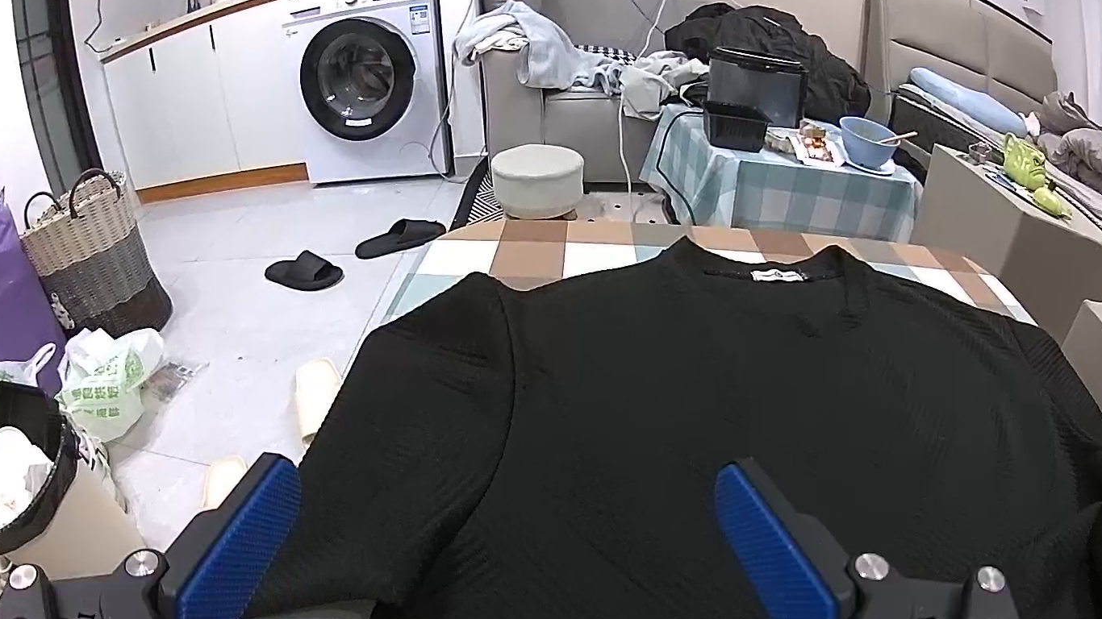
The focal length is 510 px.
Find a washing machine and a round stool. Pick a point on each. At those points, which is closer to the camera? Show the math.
Washing machine: pixel (365, 54), depth ≈ 197.4 cm
Round stool: pixel (535, 178), depth ≈ 164.4 cm
Comparison: 164.4 < 197.4
Closer to the camera: round stool
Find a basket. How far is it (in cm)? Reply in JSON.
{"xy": [86, 251], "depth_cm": 117.2}
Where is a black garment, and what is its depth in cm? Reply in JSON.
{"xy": [508, 472], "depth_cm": 32.8}
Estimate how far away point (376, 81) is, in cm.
205.4
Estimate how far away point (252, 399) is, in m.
1.196
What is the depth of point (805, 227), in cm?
114.1
